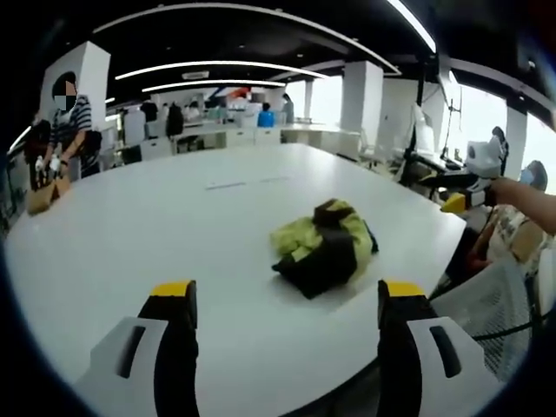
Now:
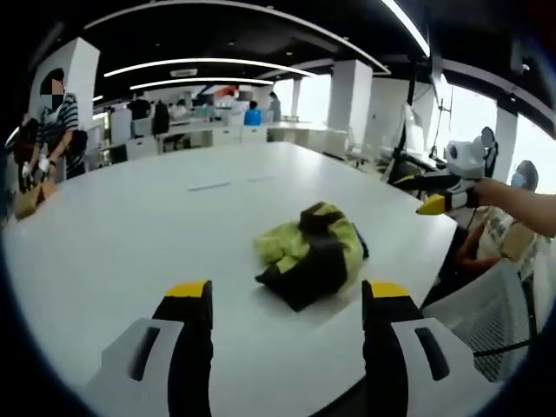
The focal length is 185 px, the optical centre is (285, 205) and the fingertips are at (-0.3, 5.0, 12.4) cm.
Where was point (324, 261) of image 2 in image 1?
[336, 252]
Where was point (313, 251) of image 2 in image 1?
[325, 243]
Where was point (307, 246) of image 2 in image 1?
[320, 238]
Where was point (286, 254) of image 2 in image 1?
[300, 245]
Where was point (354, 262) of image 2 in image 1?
[363, 254]
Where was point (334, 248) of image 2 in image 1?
[344, 240]
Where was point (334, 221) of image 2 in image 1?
[345, 216]
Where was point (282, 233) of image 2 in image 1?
[297, 227]
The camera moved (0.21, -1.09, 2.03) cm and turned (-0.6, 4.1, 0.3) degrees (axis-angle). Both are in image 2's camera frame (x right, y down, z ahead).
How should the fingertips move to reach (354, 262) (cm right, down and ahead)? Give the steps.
Match in image 1: (363, 254)
Lens distortion: small
Corrected for the turn = (363, 254) rotated by (0.6, -4.1, -0.3) degrees = (348, 250)
Shift in y = 250 - 262 = -12 px
Pixels from centre = 250 - 205 = 45 px
Depth = (focal length * move down - pixels from centre * move ahead) / shift = (185 * (-1.09) - 45 * 2.03) / (-12) = (-201.65 - 91.35) / (-12) = -293 / (-12) = 24.4 cm
Right of the camera: about 9.8 cm
Down from the camera: about 8.3 cm
Offset = (right, down, depth) - fingertips = (9.8, 8.3, 24.4) - (-0.3, 5.0, 12.4) = (10.1, 3.3, 12.0) cm
Would closing now pinch that exact spot? no
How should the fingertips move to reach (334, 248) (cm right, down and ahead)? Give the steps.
Match in image 1: (344, 240)
Lens distortion: too large to triangulate
Estimated depth: about 24.0 cm
Right of the camera: about 6.5 cm
Down from the camera: about 5.8 cm
Offset = (right, down, depth) - fingertips = (6.5, 5.8, 24.0) - (-0.3, 5.0, 12.4) = (6.8, 0.8, 11.6) cm
Would closing now pinch that exact spot? no
